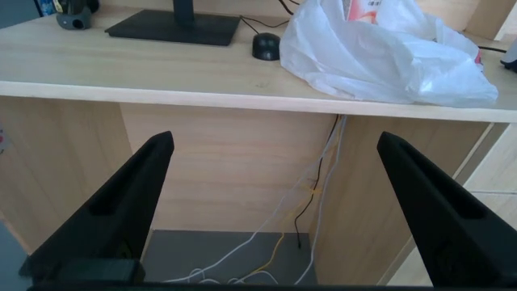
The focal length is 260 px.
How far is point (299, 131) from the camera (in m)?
0.898
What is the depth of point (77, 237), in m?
0.070
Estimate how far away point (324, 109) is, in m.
0.328
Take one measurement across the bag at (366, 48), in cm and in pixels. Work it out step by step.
Physical size ≈ 31.0 cm
Endpoints: (281, 43), (480, 57)
Apparent size = √((480 - 281)² + (57 - 43)²) = 199 px
